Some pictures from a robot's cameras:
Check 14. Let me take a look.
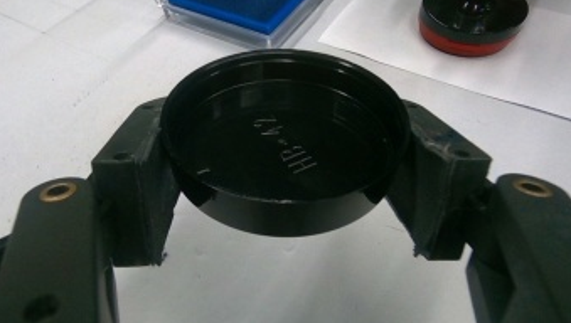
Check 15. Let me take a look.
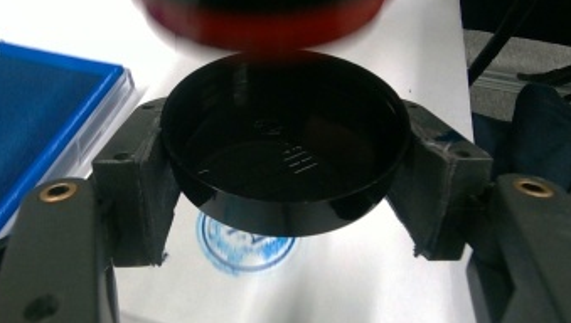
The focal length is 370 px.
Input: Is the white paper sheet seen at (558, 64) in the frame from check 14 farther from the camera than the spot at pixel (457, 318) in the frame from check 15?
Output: Yes.
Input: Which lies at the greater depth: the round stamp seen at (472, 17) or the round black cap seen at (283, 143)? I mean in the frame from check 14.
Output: The round stamp.
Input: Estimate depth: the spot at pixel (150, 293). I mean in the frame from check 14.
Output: 140 mm.
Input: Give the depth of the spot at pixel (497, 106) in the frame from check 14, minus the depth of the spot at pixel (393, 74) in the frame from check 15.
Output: -31 mm.
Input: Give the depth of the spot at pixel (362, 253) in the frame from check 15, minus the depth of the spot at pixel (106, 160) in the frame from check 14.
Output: 87 mm.
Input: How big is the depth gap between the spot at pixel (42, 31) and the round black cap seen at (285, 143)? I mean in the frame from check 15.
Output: 123 mm.
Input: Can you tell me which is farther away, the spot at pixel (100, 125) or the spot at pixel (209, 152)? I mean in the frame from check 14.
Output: The spot at pixel (100, 125).
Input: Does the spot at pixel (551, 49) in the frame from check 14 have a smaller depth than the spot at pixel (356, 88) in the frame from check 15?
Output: No.
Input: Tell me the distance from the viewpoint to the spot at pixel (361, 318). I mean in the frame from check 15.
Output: 137 mm.
